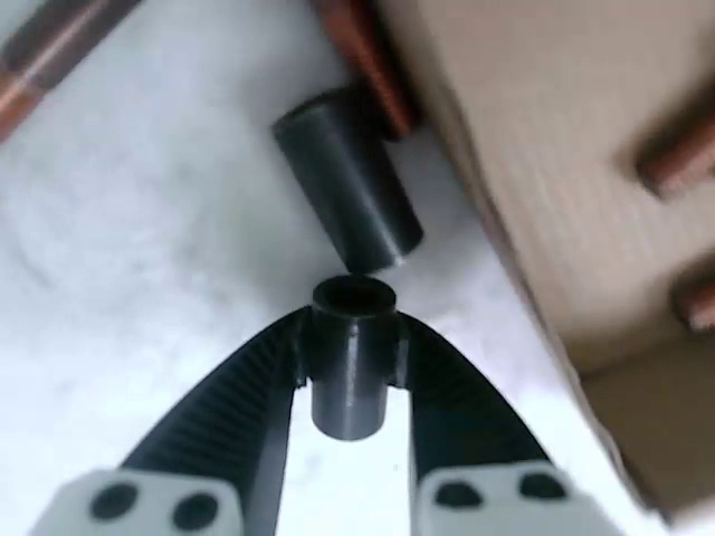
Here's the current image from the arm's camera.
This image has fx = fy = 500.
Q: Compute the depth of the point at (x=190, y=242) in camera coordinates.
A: 117 mm
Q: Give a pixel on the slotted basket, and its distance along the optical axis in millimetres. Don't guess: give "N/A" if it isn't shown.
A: N/A
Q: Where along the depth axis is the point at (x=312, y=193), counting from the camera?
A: 110 mm
